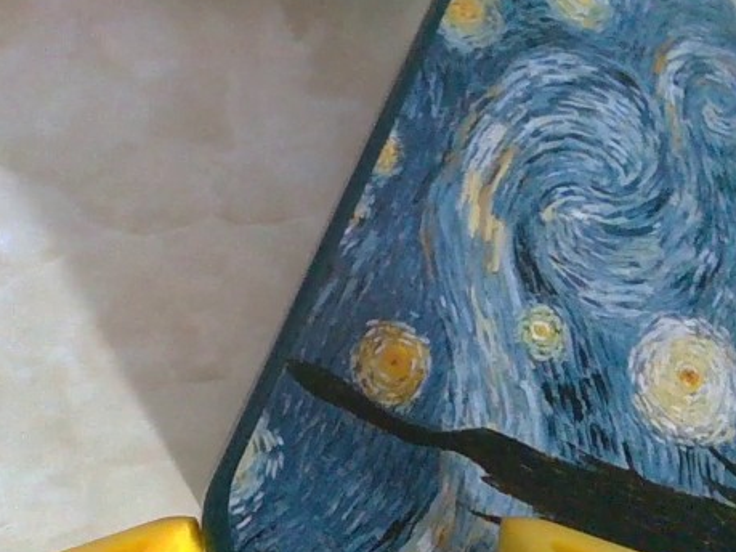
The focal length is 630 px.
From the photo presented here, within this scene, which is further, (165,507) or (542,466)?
(165,507)

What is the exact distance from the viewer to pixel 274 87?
0.190 metres

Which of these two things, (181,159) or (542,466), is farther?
(181,159)

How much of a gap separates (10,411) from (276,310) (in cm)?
7.0

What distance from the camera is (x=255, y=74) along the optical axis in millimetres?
189

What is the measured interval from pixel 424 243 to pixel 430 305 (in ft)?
0.035

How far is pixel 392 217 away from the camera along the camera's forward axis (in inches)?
4.05

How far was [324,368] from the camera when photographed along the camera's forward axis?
91 mm

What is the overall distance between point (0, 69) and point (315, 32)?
9.0cm

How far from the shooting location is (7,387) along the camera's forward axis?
0.146 metres

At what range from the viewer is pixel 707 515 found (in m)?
0.101

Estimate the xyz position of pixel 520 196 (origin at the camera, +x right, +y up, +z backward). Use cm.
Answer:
(2.6, 1.3, -11.0)

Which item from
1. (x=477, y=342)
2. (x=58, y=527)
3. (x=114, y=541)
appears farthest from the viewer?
(x=58, y=527)

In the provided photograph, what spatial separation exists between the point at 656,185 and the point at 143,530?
10.4 centimetres

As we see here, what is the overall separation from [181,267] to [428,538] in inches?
4.16

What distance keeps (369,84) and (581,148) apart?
0.098 metres

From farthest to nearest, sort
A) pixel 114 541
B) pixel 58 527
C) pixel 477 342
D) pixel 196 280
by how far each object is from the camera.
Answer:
pixel 196 280 > pixel 58 527 > pixel 477 342 > pixel 114 541

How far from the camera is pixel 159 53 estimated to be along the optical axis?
18.3cm

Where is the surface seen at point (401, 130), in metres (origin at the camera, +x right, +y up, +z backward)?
(0.006, 0.024, -0.108)

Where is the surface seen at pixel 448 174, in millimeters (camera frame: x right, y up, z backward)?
(13, 17, -108)

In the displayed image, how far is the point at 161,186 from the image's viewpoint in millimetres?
172

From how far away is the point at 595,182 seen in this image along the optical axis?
0.376 ft

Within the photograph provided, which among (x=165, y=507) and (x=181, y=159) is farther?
(x=181, y=159)
